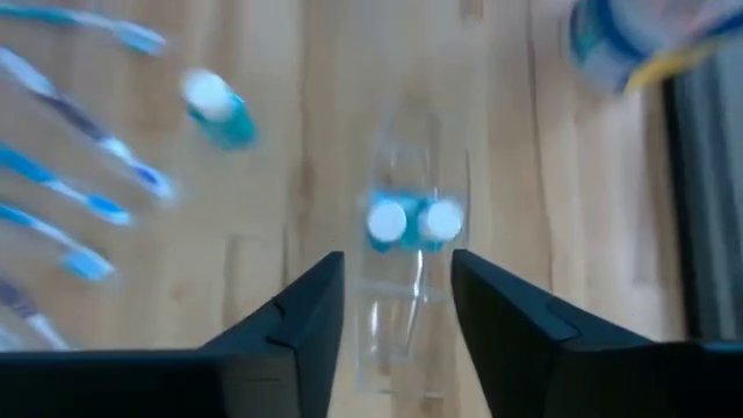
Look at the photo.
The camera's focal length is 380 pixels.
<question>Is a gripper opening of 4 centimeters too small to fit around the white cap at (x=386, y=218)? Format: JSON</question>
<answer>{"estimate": false}</answer>
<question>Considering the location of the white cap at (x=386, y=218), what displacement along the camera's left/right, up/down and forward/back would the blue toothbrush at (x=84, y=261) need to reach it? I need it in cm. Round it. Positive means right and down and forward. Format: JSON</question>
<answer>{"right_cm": 21, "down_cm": -3, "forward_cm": -5}</answer>
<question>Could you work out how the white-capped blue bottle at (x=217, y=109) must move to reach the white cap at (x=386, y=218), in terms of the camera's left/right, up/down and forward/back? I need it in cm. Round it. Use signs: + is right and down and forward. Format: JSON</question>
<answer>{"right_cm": 10, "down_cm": 6, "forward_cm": 0}</answer>
